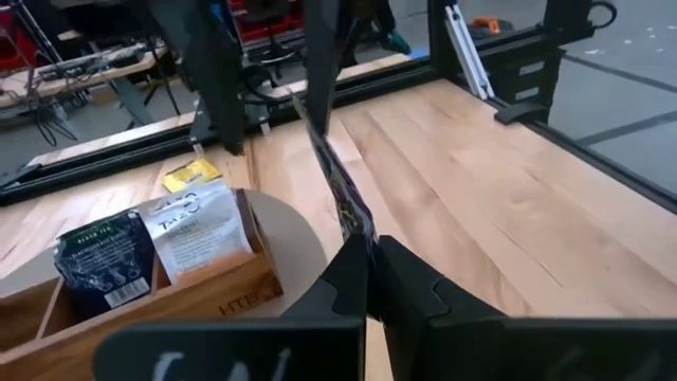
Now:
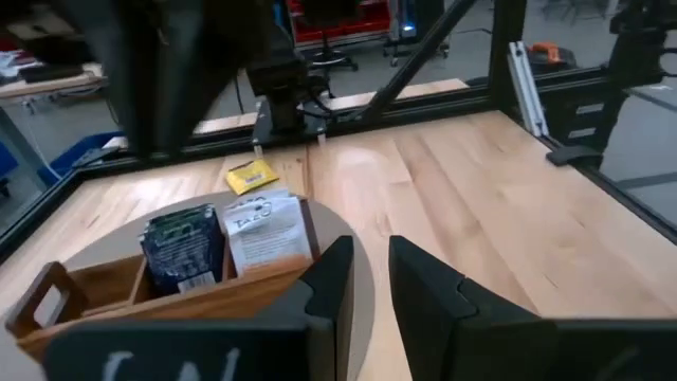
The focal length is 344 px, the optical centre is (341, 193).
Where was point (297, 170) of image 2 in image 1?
[242, 164]
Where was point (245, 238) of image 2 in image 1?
[174, 240]
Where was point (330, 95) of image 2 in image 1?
[273, 84]
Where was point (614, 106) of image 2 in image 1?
[553, 63]
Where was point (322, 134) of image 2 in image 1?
[265, 123]
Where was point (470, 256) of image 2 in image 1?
[427, 226]
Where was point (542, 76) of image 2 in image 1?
[483, 41]
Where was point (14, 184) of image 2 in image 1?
out of view
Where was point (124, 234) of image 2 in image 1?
[47, 259]
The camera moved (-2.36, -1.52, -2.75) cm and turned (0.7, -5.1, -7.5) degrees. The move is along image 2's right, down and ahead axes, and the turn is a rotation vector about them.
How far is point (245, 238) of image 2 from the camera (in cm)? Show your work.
In image 1: (174, 240)
Lens distortion: small
Without the rotation = (174, 240) rotated by (-0.7, 5.1, 7.5) degrees = (205, 223)
Shift in x = 205 - 245 = -40 px
Pixels from centre = 205 - 341 = -136 px
Depth = (focal length * move right - pixels from centre * move ahead) / shift = (344 * (-2.36) - (-136) * (-2.75)) / (-40) = (-811.84 - 374) / (-40) = -1185.84 / (-40) = 29.6 cm
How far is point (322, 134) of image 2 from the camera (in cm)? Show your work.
In image 1: (265, 123)
Lens distortion: small
Without the rotation = (265, 123) rotated by (-0.7, 5.1, 7.5) degrees = (306, 121)
Shift in x = 306 - 322 = -16 px
Pixels from centre = 306 - 341 = -35 px
Depth = (focal length * move right - pixels from centre * move ahead) / shift = (344 * (-2.36) - (-35) * (-2.75)) / (-16) = (-811.84 - 96.25) / (-16) = -908.09 / (-16) = 56.8 cm
